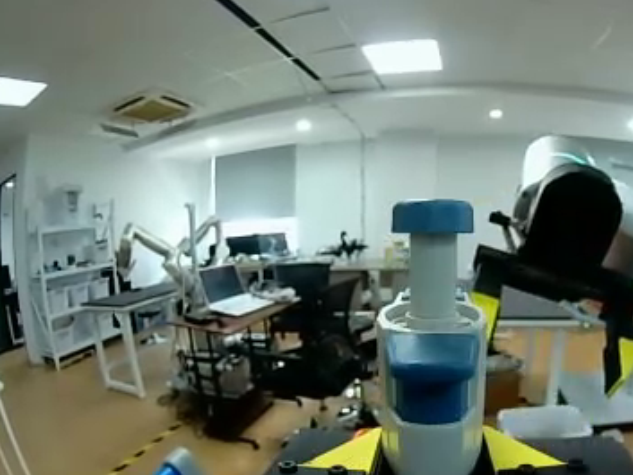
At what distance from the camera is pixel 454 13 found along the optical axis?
2.121 meters

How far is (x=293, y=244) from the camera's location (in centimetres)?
594.2

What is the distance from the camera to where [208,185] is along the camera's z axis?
6644mm

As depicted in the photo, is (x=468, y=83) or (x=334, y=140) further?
(x=334, y=140)

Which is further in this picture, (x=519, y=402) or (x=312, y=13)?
(x=312, y=13)

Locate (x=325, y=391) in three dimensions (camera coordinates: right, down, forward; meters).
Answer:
(0.018, 0.690, 1.632)

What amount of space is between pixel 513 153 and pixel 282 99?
10.270 ft

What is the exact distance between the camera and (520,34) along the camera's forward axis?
7.328ft

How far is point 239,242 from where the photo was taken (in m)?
6.050

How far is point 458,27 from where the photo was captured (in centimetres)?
231.6

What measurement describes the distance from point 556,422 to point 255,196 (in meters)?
5.445

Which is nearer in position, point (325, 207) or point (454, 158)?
point (454, 158)

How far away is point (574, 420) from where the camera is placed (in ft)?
4.327

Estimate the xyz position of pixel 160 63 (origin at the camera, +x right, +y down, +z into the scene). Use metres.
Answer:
(-1.395, -1.447, 2.781)

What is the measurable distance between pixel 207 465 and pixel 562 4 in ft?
11.180

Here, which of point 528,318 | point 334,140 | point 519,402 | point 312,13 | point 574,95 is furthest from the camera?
point 334,140

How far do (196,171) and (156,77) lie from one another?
339.4cm

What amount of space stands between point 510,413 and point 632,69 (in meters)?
2.998

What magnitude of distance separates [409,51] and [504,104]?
160.0 cm

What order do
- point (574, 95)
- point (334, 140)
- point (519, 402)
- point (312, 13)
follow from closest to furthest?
1. point (519, 402)
2. point (312, 13)
3. point (574, 95)
4. point (334, 140)

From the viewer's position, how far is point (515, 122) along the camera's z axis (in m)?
4.251

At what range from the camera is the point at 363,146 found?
5464mm

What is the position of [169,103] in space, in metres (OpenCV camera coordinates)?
(-1.629, -1.419, 3.670)
